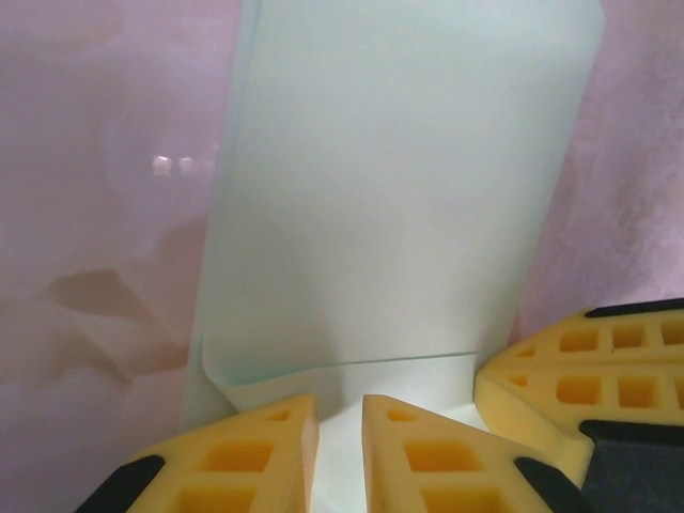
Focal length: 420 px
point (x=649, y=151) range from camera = 15.0 cm
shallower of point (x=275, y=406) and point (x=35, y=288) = Point (x=35, y=288)
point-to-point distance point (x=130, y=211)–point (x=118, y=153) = 0.9 cm
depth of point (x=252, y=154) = 7.3 cm
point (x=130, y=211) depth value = 6.5 cm
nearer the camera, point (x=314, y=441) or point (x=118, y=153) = Point (x=118, y=153)
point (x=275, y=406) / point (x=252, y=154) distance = 4.8 cm
